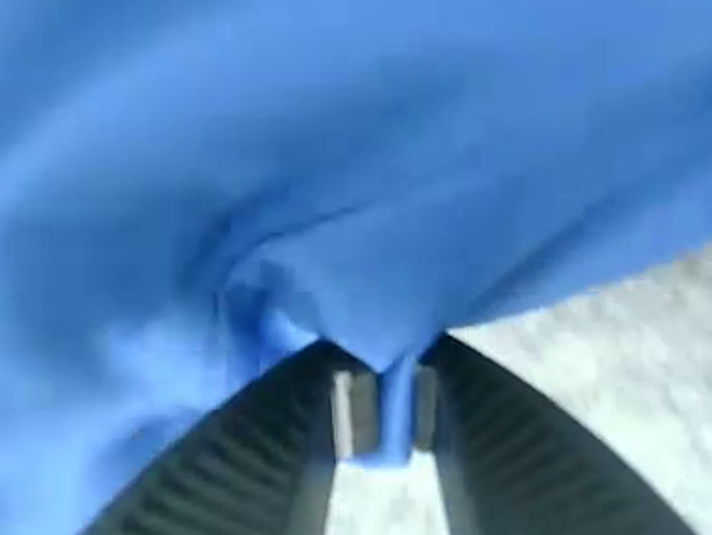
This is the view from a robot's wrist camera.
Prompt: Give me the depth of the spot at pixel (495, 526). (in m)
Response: 0.091 m

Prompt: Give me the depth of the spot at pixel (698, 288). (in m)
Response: 0.157 m

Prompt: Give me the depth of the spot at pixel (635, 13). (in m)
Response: 0.121 m

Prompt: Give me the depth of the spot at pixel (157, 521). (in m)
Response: 0.092 m

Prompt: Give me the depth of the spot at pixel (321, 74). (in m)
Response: 0.127 m

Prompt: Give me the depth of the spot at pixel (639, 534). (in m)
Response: 0.085 m

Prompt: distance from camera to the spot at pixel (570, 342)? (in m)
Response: 0.164 m

